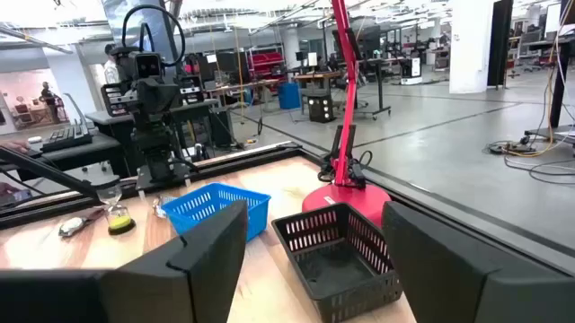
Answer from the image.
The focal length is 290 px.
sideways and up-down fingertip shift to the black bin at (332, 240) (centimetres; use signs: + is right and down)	(5.3, 19.4)
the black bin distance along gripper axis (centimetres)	25.6
